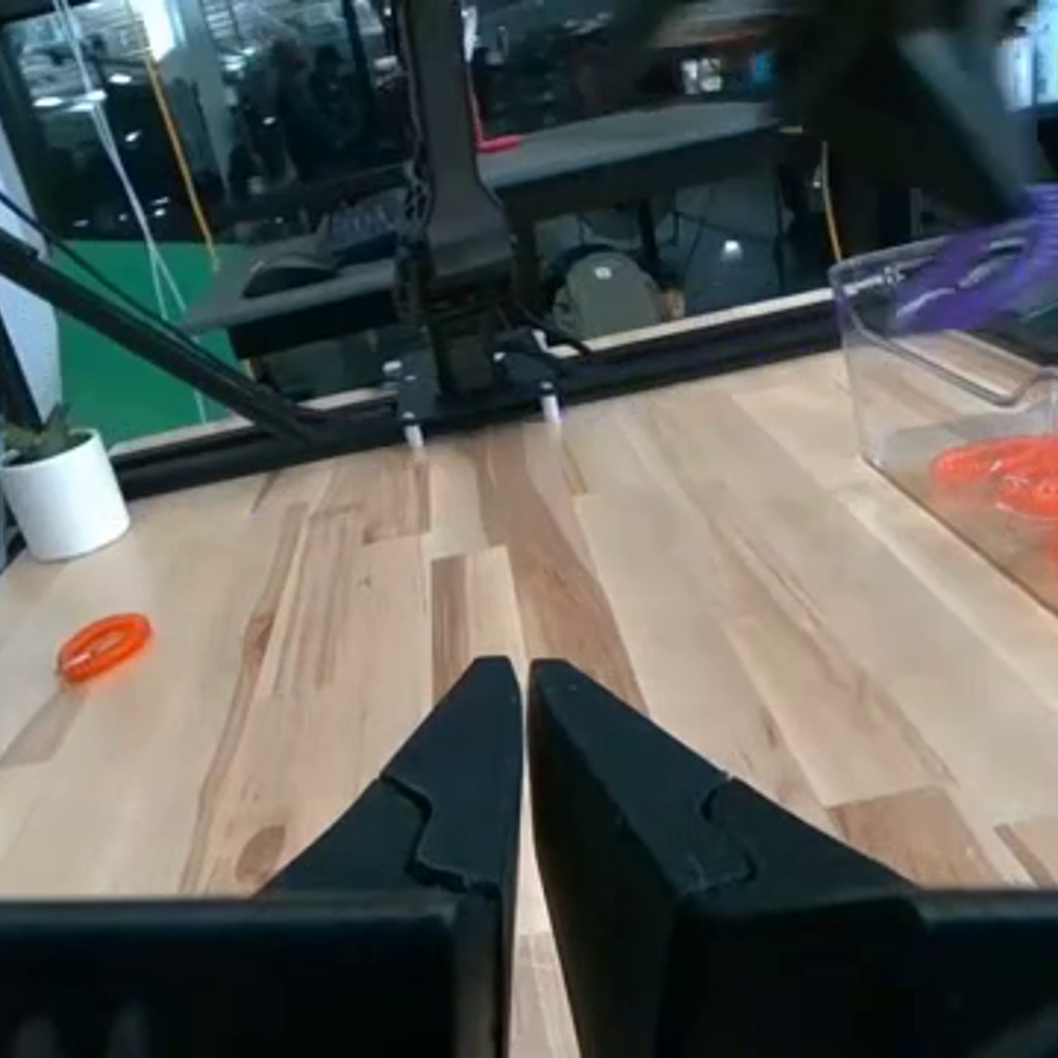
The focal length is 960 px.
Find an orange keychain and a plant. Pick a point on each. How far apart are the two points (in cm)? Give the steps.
Orange keychain: at (116, 636), depth ~ 53.7 cm
Plant: at (36, 442), depth ~ 66.7 cm
Offset across the image ~ 15.7 cm
Depth offset = 66.7 - 53.7 = 13.0 cm
Total distance = sqrt(offset across the image**2 + depth offset**2) = sqrt(15.7**2 + 13.0**2) = 20.4 cm
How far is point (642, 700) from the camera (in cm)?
38.3
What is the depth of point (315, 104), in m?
3.306
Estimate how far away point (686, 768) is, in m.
0.077
